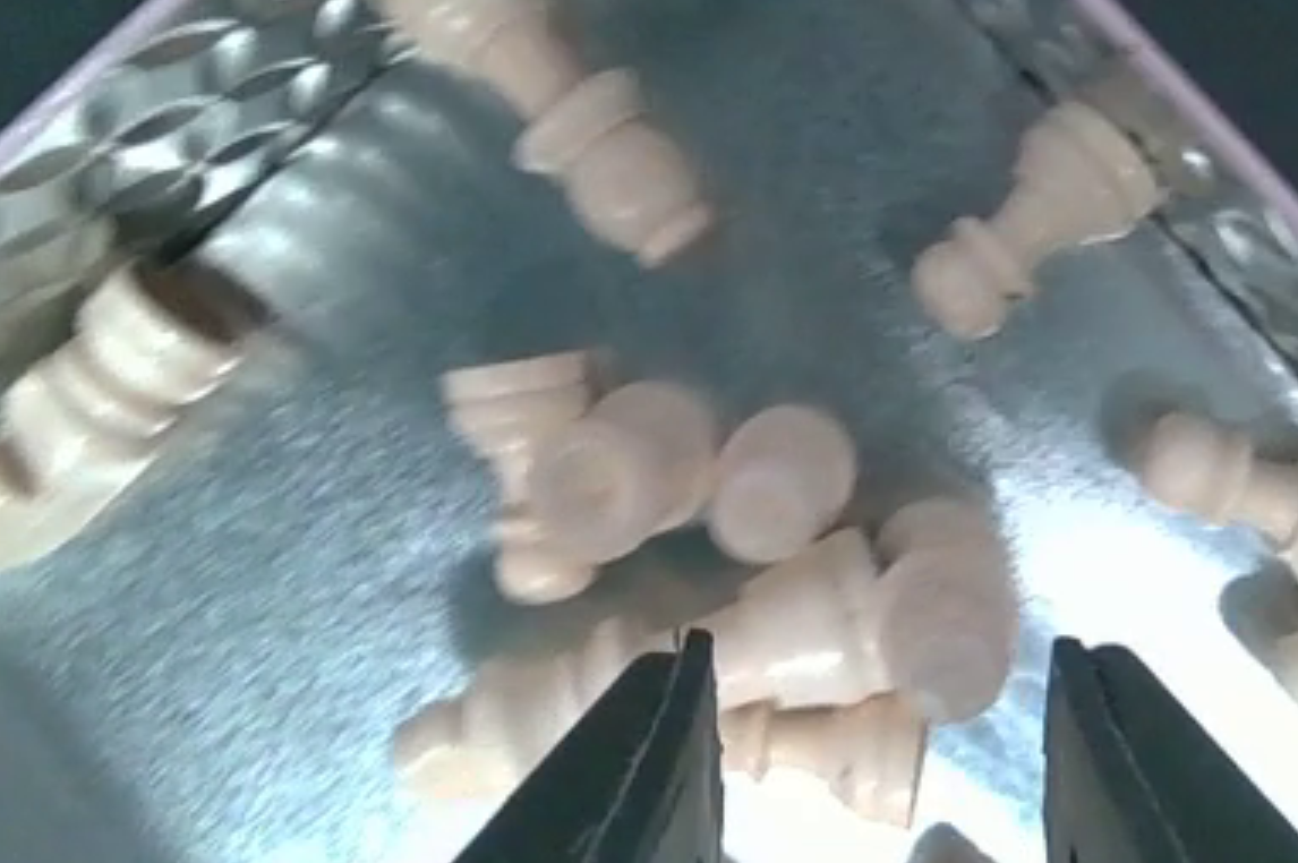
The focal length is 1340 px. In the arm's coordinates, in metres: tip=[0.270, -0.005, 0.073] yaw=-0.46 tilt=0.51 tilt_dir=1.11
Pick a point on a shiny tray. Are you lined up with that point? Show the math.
Shiny tray: pixel (90, 817)
Where the gripper would land: (879, 608)
Gap right in the image ≈ -0.096 m
Gap up in the image ≈ -0.030 m
Image right, in the arm's axes = (cos(yaw), sin(yaw)) = (cos(-0.46), sin(-0.46)) = (0.896, -0.444)
Image up, in the arm's axes = (-sin(yaw), cos(yaw)) = (0.444, 0.896)
Move = gap right · image right + gap up · image up = -0.096 · (0.896, -0.444) + (-0.030) · (0.444, 0.896) = (-0.099, 0.016) m
New position = tip + move = (0.270, -0.005) + (-0.099, 0.016) = (0.171, 0.011) m
Distance to move = √((-0.099)² + 0.016²) = 0.100 m
Lined up (within 0.02 m)? 0.100 ≥ 0.02, so no
